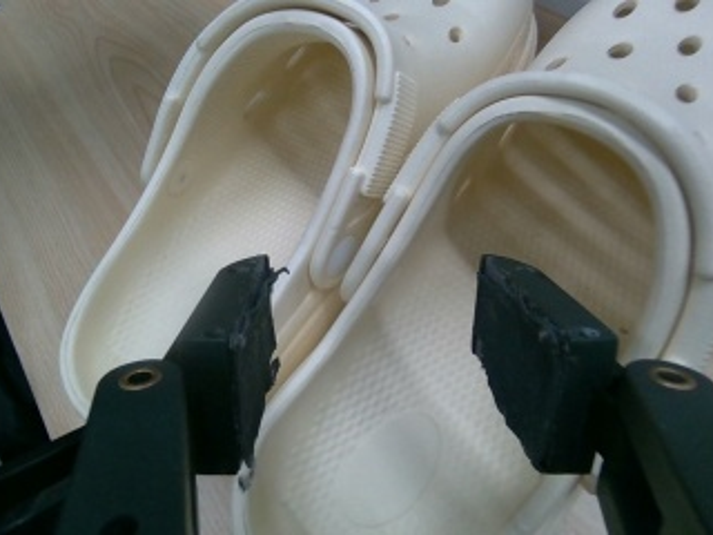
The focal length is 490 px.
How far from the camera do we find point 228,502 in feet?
0.60

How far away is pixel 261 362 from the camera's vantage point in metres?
0.09

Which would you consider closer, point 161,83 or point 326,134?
point 326,134

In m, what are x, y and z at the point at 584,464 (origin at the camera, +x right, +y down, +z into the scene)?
(0.036, 0.031, 0.078)

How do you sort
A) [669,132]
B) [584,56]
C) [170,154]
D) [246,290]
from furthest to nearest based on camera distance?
[170,154] → [584,56] → [669,132] → [246,290]

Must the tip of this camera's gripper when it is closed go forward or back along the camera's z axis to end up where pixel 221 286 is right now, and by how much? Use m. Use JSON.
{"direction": "back", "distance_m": 0.024}

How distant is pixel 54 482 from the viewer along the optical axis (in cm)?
6.5

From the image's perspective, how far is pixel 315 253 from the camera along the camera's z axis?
0.15 meters

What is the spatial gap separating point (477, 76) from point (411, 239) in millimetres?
82

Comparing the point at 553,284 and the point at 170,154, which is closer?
the point at 553,284

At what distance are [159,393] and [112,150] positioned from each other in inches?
10.05

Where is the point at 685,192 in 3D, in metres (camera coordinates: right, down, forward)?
(0.082, -0.019, 0.124)

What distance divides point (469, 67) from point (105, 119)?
223 millimetres

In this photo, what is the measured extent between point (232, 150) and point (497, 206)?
4.86 inches

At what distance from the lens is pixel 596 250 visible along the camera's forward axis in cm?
20.0

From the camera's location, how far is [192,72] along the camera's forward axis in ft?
0.64

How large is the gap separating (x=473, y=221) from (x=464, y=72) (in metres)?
0.06

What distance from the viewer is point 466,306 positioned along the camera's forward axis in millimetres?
199

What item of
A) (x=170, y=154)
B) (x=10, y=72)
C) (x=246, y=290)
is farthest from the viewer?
(x=10, y=72)

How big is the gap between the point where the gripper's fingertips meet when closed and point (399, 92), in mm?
77

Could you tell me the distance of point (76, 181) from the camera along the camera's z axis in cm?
26.9

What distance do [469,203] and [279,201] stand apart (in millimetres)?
88

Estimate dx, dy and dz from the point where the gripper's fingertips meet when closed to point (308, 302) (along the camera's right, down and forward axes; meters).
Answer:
(-0.020, 0.005, 0.048)

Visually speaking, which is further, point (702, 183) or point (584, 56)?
point (584, 56)

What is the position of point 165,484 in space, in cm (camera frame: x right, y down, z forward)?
(-2.0, 2.3, 5.1)

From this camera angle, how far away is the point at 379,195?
0.501ft

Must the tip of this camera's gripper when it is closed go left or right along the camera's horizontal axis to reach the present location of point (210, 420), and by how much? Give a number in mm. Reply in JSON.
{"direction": "left", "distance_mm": 26}
